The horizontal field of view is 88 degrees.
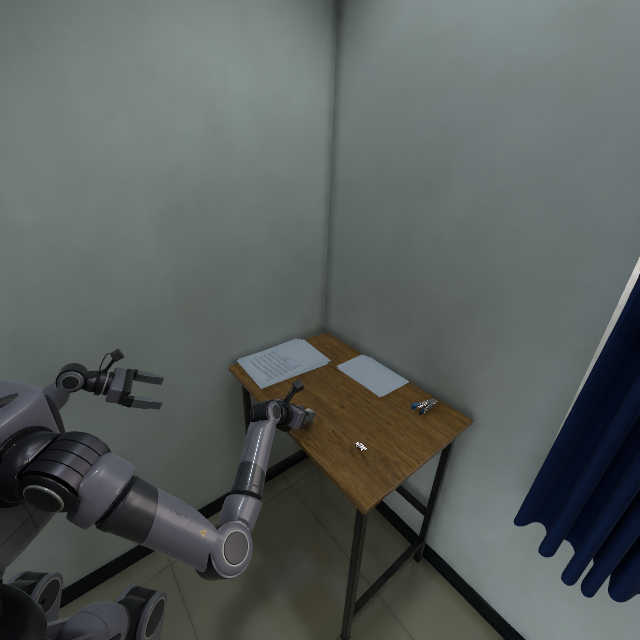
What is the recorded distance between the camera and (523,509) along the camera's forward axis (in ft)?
2.922

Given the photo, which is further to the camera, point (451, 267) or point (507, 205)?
point (451, 267)

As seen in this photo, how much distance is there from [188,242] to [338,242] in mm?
587

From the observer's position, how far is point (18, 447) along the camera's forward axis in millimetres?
484

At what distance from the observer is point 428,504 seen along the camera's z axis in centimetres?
126.3

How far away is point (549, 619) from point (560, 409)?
2.417 feet

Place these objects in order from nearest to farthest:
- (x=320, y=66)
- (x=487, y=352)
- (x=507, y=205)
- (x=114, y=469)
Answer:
(x=114, y=469) → (x=507, y=205) → (x=487, y=352) → (x=320, y=66)

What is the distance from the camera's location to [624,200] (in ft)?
2.184

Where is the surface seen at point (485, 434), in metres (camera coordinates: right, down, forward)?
(0.525, 0.363, 1.050)

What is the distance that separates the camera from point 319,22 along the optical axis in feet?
3.473

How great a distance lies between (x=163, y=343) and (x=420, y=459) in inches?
34.96

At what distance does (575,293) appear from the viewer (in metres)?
0.769

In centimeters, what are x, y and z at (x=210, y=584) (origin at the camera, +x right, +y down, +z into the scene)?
(-43.5, 105.0, 131.4)

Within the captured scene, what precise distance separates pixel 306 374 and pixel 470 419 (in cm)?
58.4

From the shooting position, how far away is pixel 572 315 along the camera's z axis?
0.785 m

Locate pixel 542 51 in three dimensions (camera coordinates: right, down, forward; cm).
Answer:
(47.5, -57.3, 70.6)

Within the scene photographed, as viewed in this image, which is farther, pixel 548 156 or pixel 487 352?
pixel 487 352

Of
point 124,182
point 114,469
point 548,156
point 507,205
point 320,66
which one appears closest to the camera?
point 114,469

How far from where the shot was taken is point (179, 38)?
85.1cm

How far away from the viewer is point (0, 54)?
0.679 m

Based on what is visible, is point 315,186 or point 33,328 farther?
point 315,186

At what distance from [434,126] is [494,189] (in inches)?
10.09

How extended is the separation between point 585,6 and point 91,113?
108.1 cm
